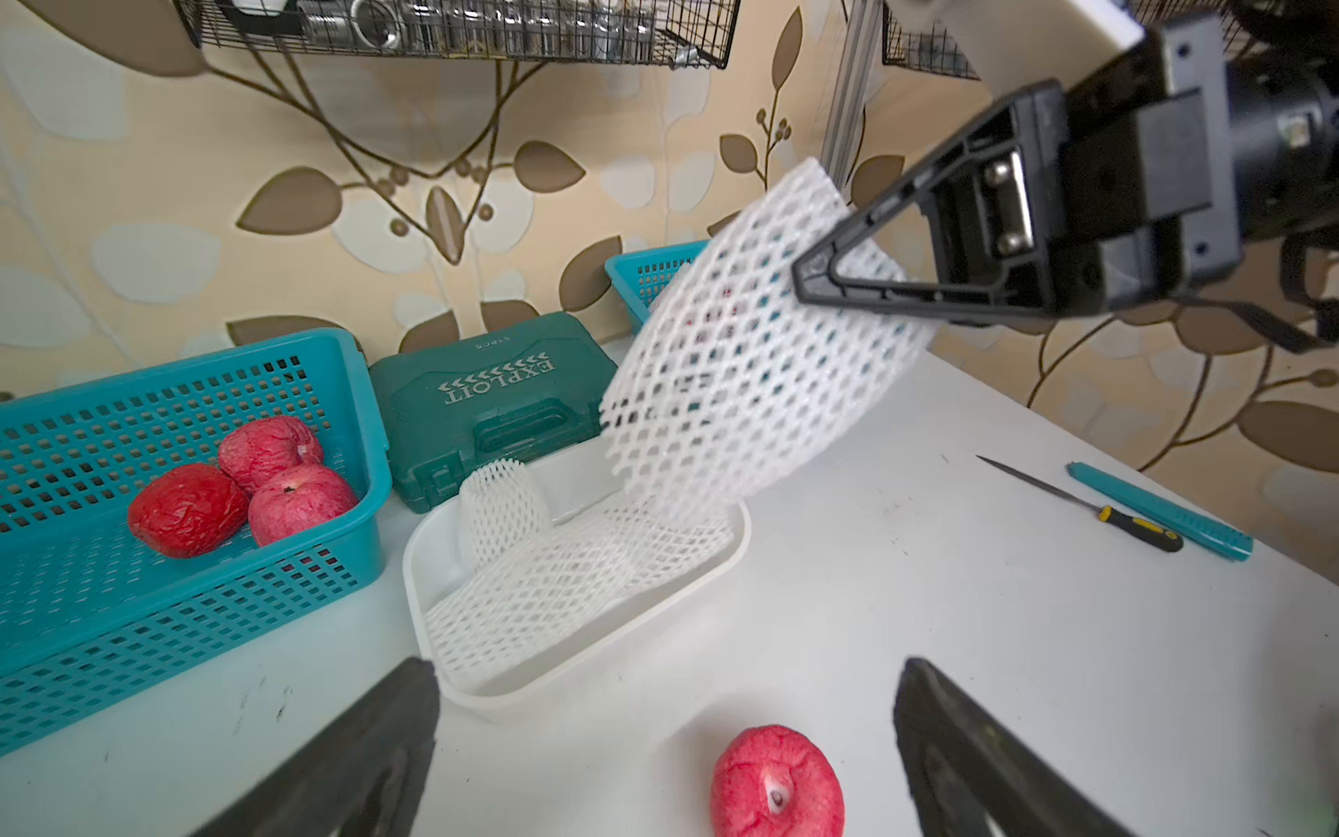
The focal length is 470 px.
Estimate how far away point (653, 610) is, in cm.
31.1
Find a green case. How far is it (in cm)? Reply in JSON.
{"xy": [495, 396], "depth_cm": 47.7}
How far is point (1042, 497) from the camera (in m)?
0.480
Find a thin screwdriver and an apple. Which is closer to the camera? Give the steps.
Thin screwdriver: pixel (1146, 530), depth ≈ 44.0 cm
Apple: pixel (774, 780), depth ≈ 26.1 cm
Comparison: 26.1 < 44.0
Answer: apple
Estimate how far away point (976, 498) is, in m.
0.474
